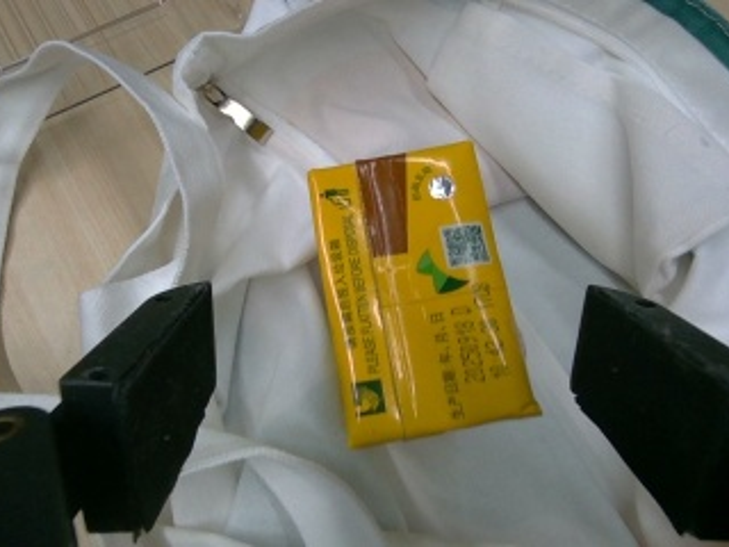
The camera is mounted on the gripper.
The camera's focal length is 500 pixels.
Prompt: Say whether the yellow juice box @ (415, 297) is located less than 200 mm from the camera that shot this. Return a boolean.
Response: true

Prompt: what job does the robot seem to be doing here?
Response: It seems to be putting a drink carton into a white cloth bag or taking it out.

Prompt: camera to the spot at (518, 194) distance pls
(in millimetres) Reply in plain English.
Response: Seen from the camera, the spot at (518, 194) lies at a depth of 234 mm.

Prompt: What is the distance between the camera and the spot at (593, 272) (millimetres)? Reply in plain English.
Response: The spot at (593, 272) is at a depth of 227 mm.

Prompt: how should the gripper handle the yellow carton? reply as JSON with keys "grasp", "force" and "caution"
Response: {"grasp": "close the jaws on two opposite sides of the carton", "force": "gentle", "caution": "don't squeeze hard, it could crush or leak, and avoid pinching the fabric"}

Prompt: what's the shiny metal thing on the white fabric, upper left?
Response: It looks like a metal zipper pull.

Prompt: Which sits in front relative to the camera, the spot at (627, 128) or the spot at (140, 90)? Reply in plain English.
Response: In this photo, of the spot at (627, 128) and the spot at (140, 90), the one closer to the camera is the spot at (140, 90).

